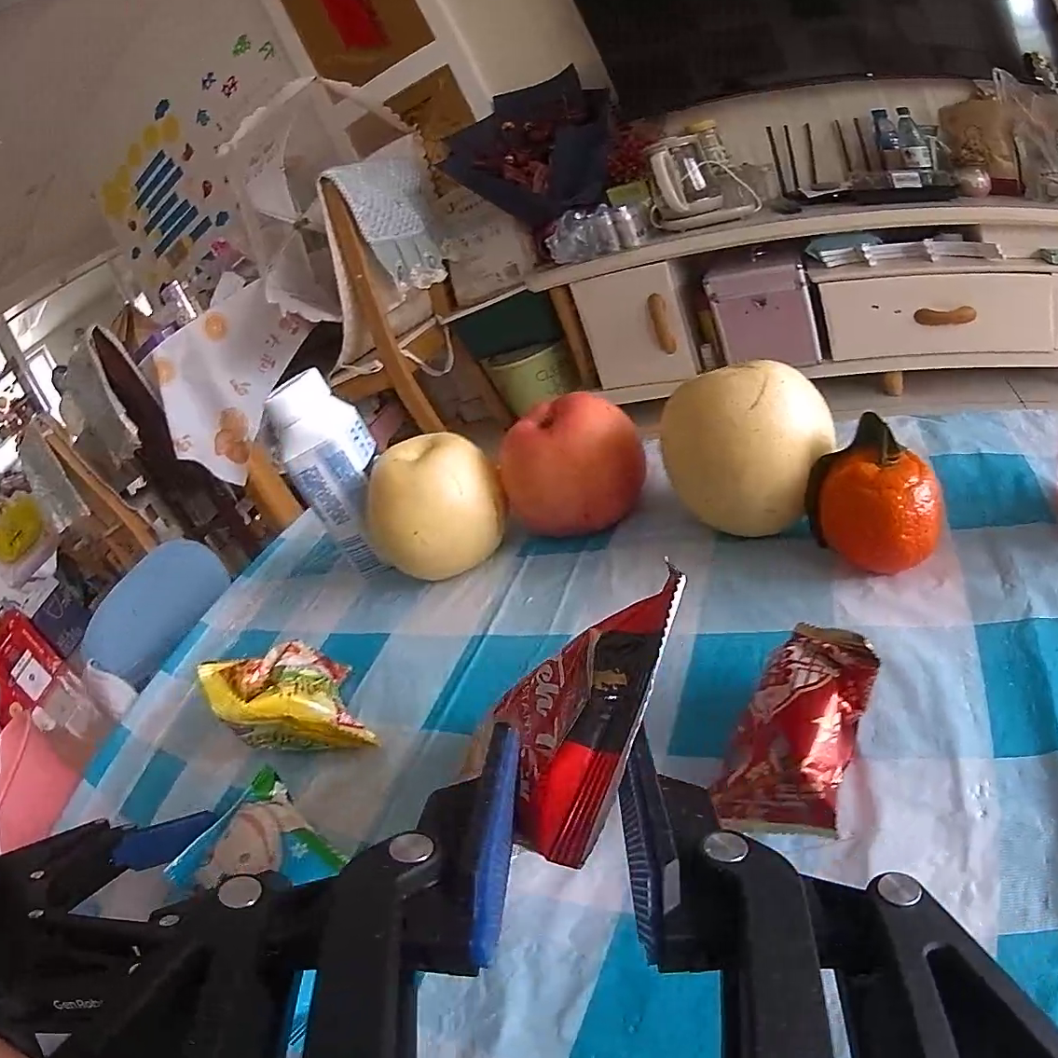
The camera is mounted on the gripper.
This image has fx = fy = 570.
Drawing a vertical divider line midway between the red apple and the yellow wrapper located at (284, 699), which side of it is the yellow wrapper located at (284, 699) on, left or right? Answer in JSON.
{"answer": "left"}
Would the red apple take up more of the picture if it were relocated to the red instant milk tea packet located at (574, 716)'s position? Answer in JSON.
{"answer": "yes"}
Suppose the robot wants the yellow wrapper located at (284, 699) dead centre in its view. Should it rotate the camera right or left? Answer in JSON.
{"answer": "left"}
Is it false or true that the red apple lies on the side of the red wrapper located at (791, 749) opposite the right? Answer in JSON.
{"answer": "true"}
If a vertical crop line were drawn between the red wrapper located at (791, 749) and the red instant milk tea packet located at (574, 716), which side, left or right, should you keep to retain the red instant milk tea packet located at (574, 716)? Answer in JSON.
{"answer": "left"}
